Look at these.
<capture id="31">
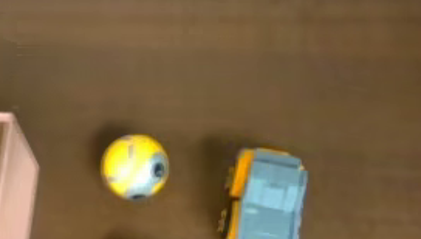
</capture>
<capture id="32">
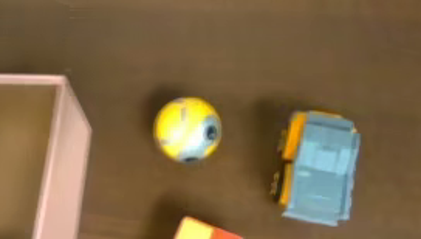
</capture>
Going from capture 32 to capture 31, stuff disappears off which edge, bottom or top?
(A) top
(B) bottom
B
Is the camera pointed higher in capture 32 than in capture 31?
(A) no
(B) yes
A
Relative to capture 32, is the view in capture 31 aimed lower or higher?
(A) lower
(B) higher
B
